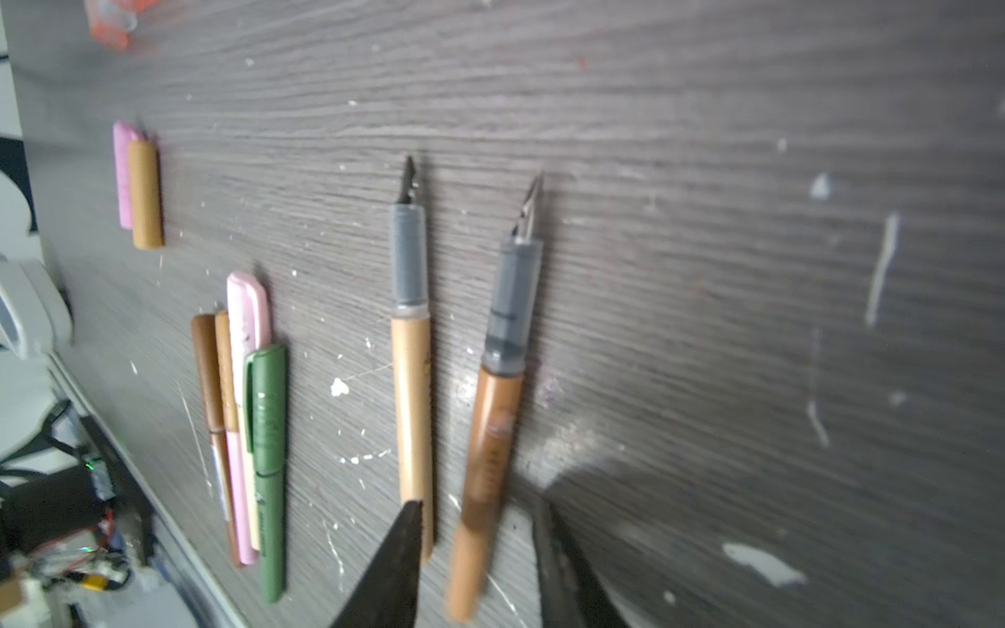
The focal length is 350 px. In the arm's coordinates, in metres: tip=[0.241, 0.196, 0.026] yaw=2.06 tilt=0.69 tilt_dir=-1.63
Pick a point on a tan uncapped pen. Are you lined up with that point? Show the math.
Tan uncapped pen: pixel (411, 402)
Spot straight below the gripper: (484, 511)
Offset right in the image ≈ -0.026 m
Offset up in the image ≈ 0.024 m
Image right, in the arm's axes = (cos(yaw), sin(yaw)) = (cos(2.06), sin(2.06)) = (-0.470, 0.883)
Image up, in the arm's axes = (-sin(yaw), cos(yaw)) = (-0.883, -0.470)
Move = offset right · image right + offset up · image up = -0.026 · (-0.470, 0.883) + 0.024 · (-0.883, -0.470) = (-0.009, -0.034) m
Goal = tip + move = (0.241, 0.196) + (-0.009, -0.034) = (0.232, 0.162) m
Length of the move = √((-0.009)² + (-0.034)²) = 0.035 m
Lined up (within 0.02 m)? 0.035 ≥ 0.02, so no
